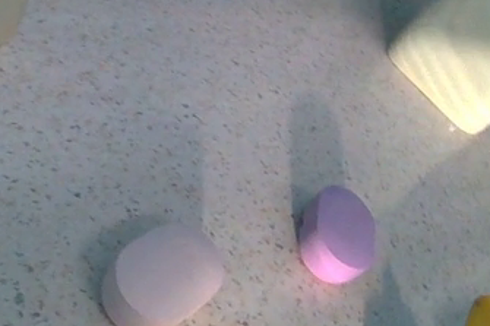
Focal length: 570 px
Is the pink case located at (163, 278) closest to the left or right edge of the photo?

left

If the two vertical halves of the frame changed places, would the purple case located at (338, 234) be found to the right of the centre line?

no

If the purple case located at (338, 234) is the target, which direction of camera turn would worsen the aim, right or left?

left

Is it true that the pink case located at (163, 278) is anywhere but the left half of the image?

no

